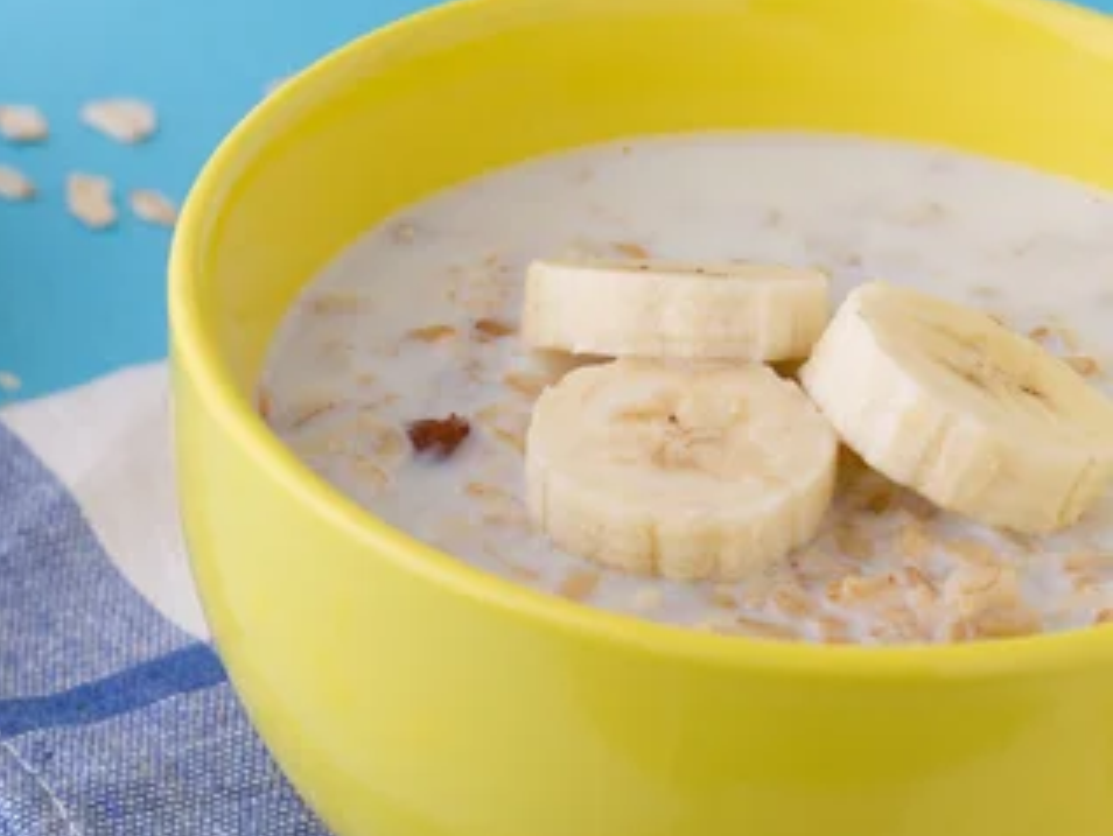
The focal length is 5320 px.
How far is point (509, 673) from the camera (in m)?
0.505
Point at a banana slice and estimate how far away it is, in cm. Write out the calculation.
Position in the image: (677, 466)
Edge pixels: (526, 459), (834, 477)
Apparent size = √((834 − 526)² + (477 − 459)²) = 309 px
Physical size ≈ 3.1 cm
Depth = focal length × physical size ÷ apparent size = 5320 × 3.1 ÷ 309 = 53.4 cm
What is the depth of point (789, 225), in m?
0.598
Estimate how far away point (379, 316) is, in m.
0.579
